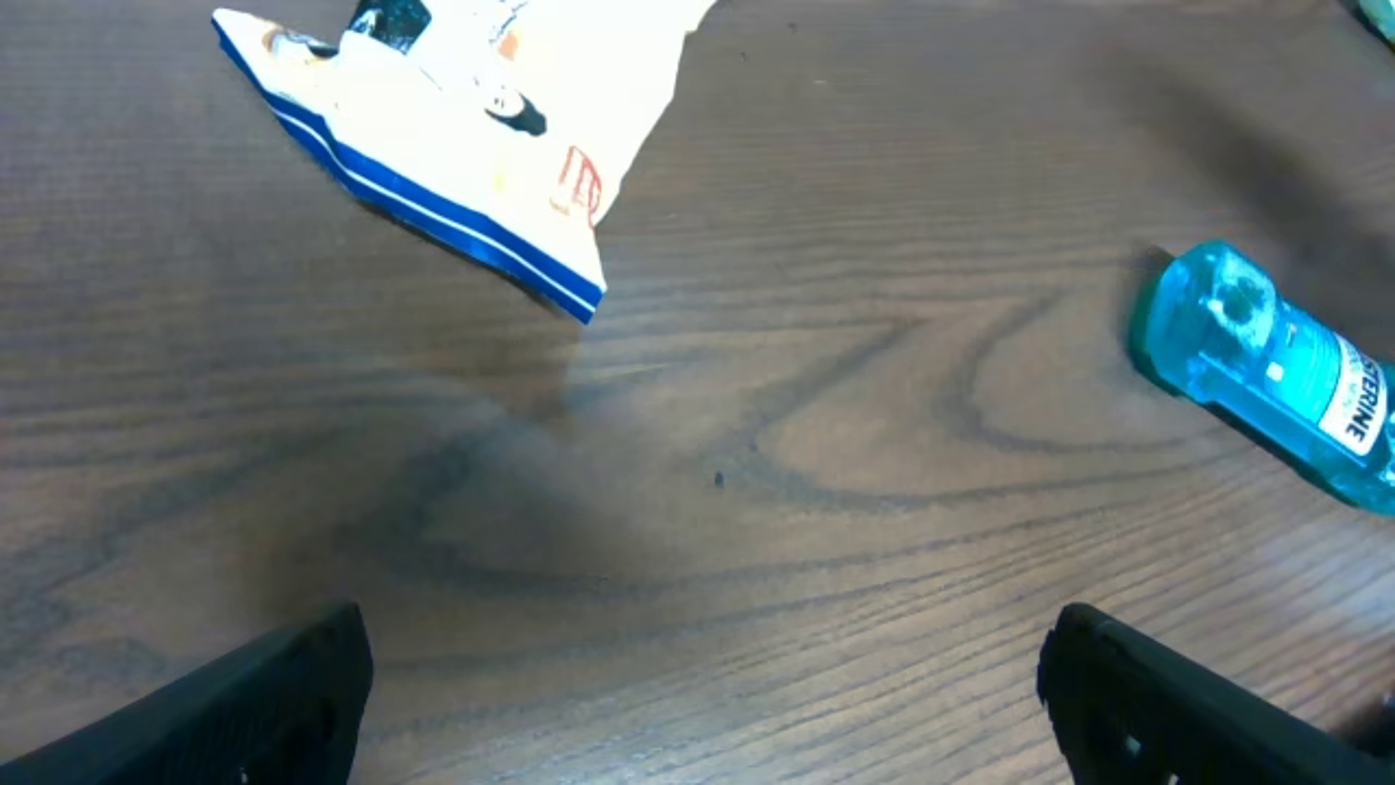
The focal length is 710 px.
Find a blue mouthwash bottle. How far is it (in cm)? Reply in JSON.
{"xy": [1228, 341], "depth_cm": 29.0}
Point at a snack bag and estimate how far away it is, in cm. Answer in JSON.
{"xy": [476, 107], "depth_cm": 18.8}
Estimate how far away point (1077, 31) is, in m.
0.411
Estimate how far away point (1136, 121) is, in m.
0.395
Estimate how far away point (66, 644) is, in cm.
17.1
